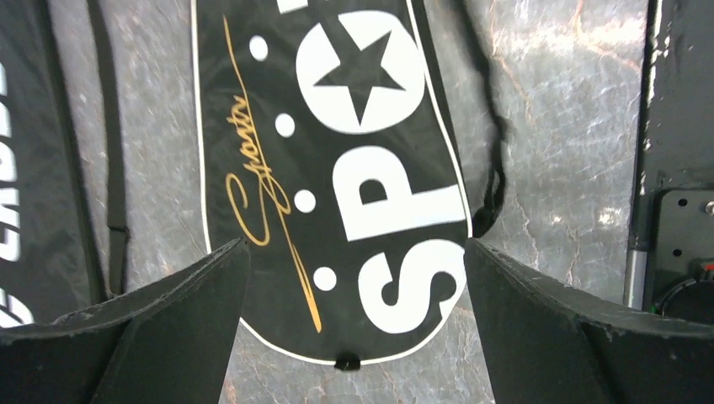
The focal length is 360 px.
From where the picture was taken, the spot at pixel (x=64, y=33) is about 36.3 cm away.
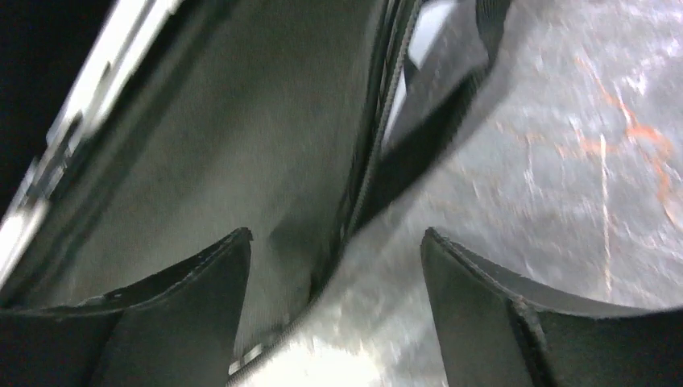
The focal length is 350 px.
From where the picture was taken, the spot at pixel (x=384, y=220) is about 15.9 cm away.
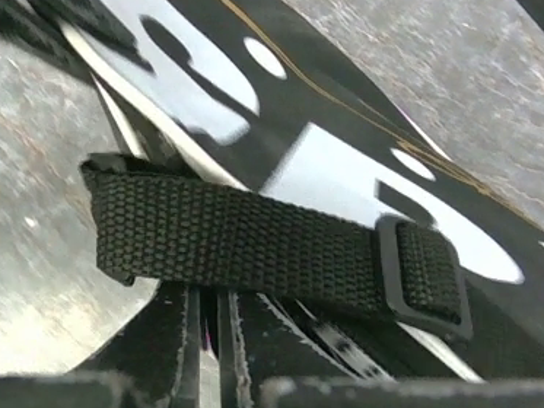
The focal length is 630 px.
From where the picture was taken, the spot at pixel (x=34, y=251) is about 34.3 cm away.
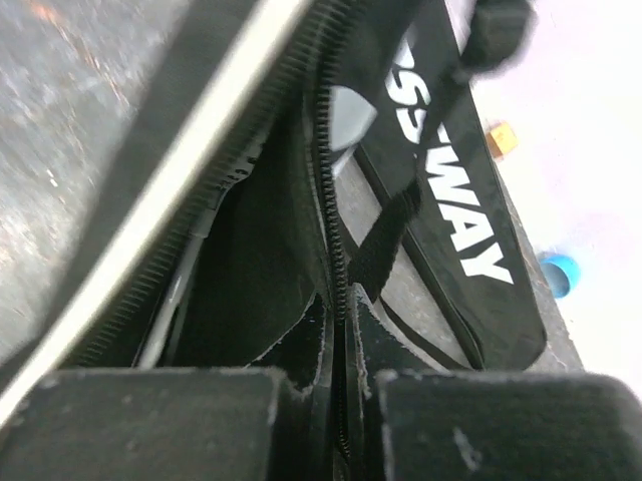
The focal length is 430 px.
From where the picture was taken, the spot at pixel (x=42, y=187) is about 32.4 cm away.
